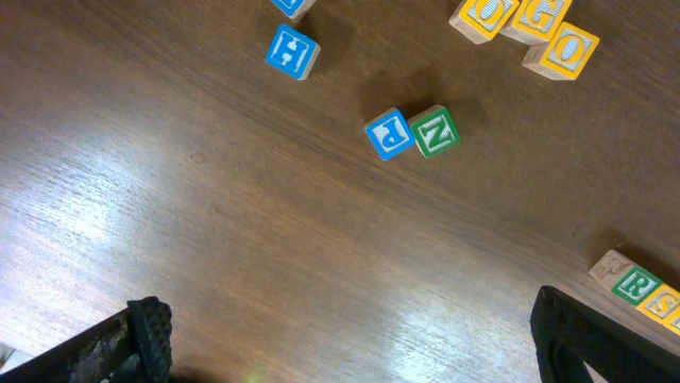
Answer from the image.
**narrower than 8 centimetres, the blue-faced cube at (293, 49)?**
Yes.

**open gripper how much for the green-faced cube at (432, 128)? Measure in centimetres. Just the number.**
2.9

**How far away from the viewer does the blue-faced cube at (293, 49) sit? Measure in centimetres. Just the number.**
25.4

